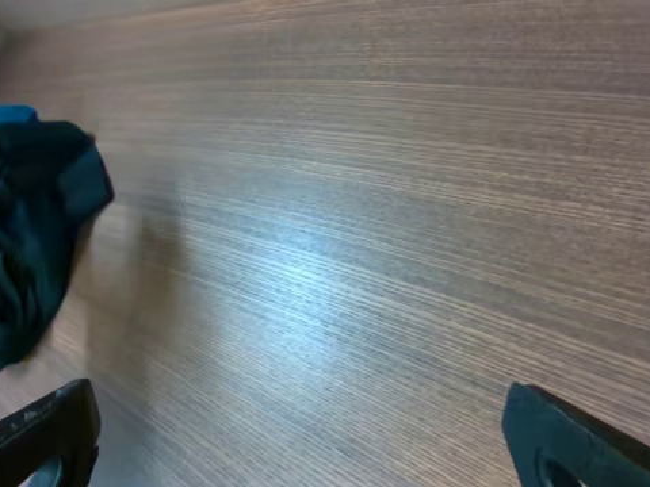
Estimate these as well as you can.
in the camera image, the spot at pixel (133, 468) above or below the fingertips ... below
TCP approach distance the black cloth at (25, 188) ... 0.338 m
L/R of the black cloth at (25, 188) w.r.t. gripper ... left
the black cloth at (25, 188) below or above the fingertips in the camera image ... above
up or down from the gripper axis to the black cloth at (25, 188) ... down
